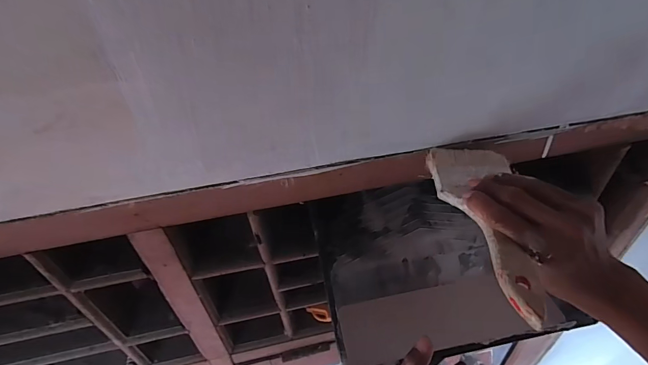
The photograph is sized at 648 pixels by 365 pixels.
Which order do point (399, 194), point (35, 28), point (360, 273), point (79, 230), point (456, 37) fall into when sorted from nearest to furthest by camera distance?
point (35, 28) → point (456, 37) → point (79, 230) → point (360, 273) → point (399, 194)

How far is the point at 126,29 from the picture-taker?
24.5cm

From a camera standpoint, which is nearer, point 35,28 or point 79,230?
point 35,28

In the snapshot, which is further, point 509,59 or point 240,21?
point 509,59

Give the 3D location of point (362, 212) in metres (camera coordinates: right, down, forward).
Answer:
(0.051, 0.039, 0.470)

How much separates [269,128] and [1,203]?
242 millimetres

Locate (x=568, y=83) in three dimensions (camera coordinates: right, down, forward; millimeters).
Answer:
(247, -99, 355)

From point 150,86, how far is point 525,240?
306 millimetres

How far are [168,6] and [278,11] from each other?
0.242 ft

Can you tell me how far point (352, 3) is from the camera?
0.873ft

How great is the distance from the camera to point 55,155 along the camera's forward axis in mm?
300

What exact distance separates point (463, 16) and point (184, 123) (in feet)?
0.805

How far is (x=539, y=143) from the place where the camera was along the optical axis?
1.324 feet

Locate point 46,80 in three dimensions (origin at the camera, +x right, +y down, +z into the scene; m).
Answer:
(-0.198, -0.072, 0.260)

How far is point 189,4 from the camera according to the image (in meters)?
0.246

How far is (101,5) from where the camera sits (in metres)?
0.233

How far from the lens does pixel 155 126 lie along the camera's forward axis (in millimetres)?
296

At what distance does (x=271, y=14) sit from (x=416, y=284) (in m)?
0.347

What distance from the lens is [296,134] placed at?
323mm

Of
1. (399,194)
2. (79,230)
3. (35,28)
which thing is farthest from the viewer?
(399,194)

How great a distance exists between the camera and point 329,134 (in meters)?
0.332

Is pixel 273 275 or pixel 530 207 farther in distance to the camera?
pixel 273 275

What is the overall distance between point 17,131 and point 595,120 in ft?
1.797
